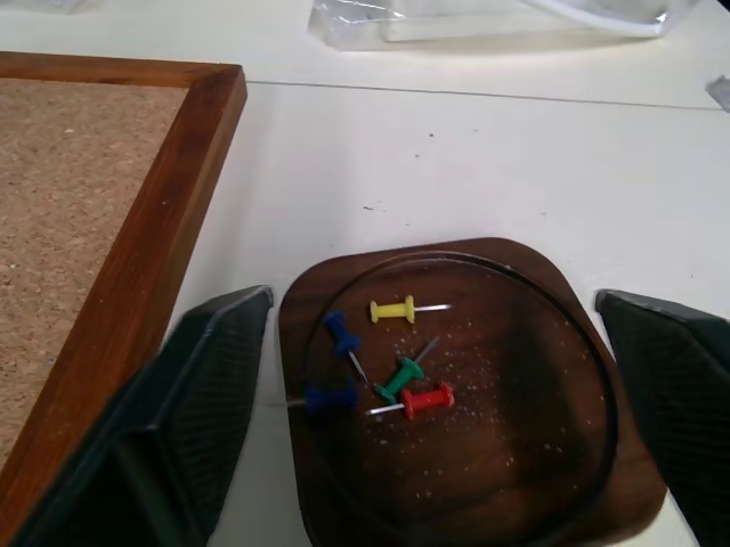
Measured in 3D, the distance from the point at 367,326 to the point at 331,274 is 2 cm.
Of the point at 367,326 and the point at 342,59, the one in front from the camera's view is the point at 367,326.
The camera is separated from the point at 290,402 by 12 cm.
